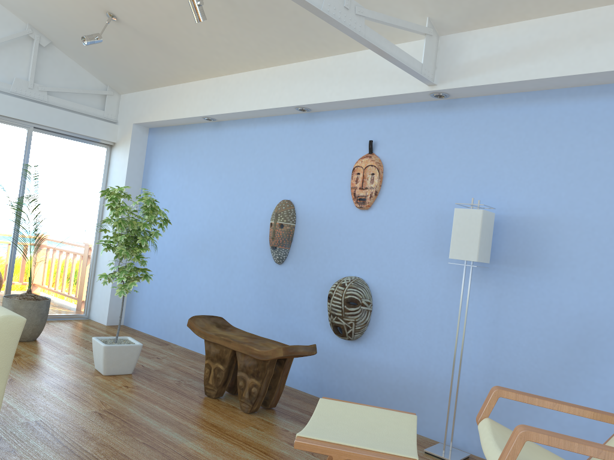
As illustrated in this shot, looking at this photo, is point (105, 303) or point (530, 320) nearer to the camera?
point (530, 320)

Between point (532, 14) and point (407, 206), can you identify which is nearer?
point (532, 14)

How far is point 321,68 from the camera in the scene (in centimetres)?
404

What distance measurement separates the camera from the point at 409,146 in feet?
12.1

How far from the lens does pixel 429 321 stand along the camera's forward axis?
11.4 feet

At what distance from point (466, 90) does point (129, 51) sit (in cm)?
328

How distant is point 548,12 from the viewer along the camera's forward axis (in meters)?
2.93

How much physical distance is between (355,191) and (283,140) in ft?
3.09

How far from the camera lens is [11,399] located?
124 inches

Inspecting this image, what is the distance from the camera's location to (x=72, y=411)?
3.10 metres

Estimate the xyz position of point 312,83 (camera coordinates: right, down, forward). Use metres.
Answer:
(0.04, -1.12, 4.08)

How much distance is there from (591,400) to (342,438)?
5.12ft

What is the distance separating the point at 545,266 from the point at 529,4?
1.46 m

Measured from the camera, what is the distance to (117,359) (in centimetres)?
389

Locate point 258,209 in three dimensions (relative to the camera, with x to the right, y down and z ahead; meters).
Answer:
(-0.42, -0.18, 4.62)

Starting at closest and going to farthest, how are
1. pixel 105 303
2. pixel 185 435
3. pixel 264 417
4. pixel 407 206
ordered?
pixel 185 435 < pixel 264 417 < pixel 407 206 < pixel 105 303

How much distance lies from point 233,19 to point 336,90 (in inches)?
37.4

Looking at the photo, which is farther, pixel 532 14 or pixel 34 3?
pixel 34 3

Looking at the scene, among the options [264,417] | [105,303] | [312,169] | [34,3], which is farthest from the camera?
[105,303]

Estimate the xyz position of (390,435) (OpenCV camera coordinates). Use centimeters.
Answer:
(34, 84, 218)

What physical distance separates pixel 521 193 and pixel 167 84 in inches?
145

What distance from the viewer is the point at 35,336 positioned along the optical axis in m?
4.63

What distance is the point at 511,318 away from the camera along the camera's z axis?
10.2 feet
